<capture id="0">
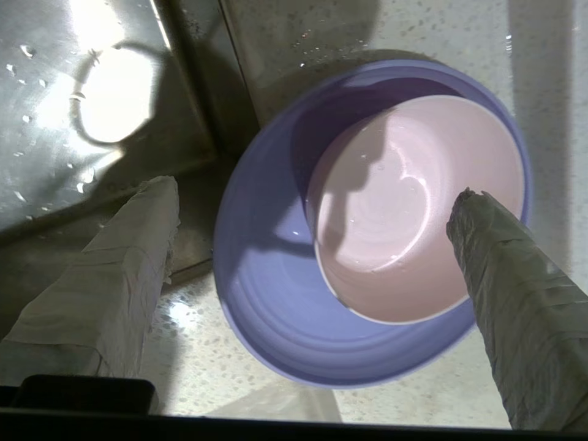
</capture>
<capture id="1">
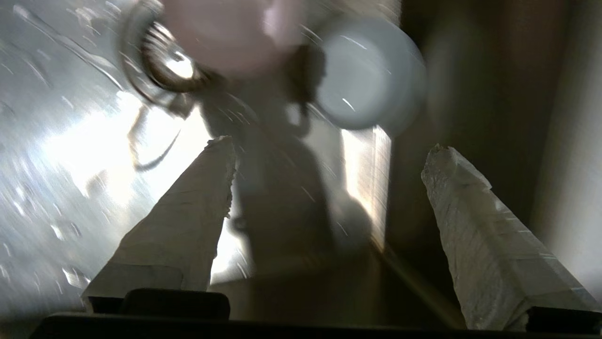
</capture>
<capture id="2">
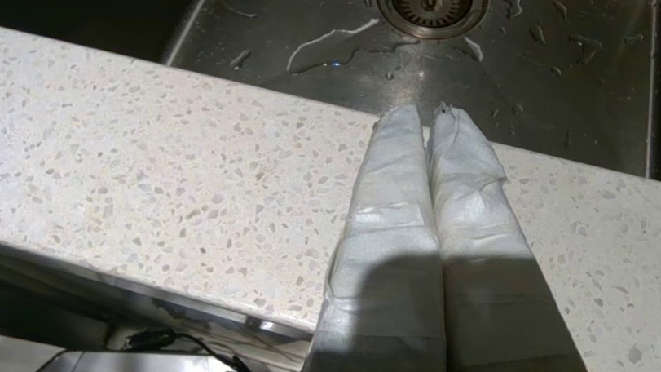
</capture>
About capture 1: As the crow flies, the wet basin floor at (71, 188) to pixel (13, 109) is 86 mm.
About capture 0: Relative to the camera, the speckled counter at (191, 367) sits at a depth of 238 mm.
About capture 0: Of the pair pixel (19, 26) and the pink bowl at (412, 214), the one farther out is pixel (19, 26).
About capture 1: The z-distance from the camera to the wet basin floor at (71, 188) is 304 mm.
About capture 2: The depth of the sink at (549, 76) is 484 mm.
